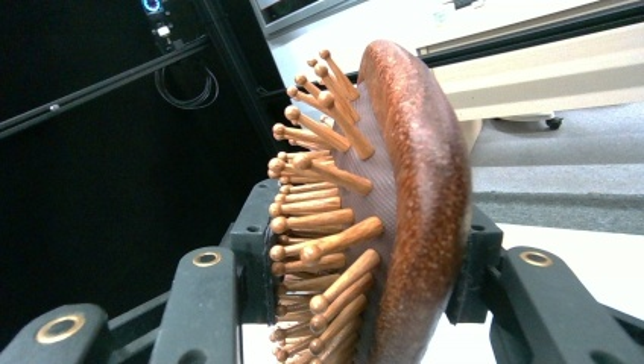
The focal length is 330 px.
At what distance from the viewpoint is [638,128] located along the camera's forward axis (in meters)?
1.435

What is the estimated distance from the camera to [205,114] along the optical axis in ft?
4.977

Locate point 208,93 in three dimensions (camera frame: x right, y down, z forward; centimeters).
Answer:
(-51.1, -40.2, 149.6)

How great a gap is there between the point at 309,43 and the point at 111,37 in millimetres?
793

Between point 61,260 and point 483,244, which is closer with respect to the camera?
point 483,244

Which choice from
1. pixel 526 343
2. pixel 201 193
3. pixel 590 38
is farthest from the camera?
pixel 201 193

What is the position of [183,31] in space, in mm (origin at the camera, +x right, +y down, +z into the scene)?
(-572, -624, 1357)

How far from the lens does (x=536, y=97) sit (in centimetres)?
121.0

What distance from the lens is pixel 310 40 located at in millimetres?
1523

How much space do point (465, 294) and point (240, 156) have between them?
5.434 ft

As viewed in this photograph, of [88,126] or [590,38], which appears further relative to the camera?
[88,126]

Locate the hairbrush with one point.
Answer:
(395, 211)

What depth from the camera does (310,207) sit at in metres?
0.088

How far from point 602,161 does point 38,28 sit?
212.3 cm

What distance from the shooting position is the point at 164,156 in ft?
4.596

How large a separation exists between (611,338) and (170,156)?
1.539 metres

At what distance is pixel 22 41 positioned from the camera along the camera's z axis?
3.324 feet

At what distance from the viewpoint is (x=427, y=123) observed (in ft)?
0.209
